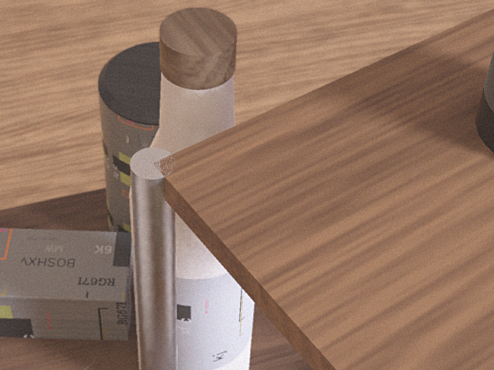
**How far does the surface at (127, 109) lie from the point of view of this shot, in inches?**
Roughly 20.6 inches.

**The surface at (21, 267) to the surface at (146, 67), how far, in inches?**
Roughly 5.0 inches.

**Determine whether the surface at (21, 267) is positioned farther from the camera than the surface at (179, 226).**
Yep.

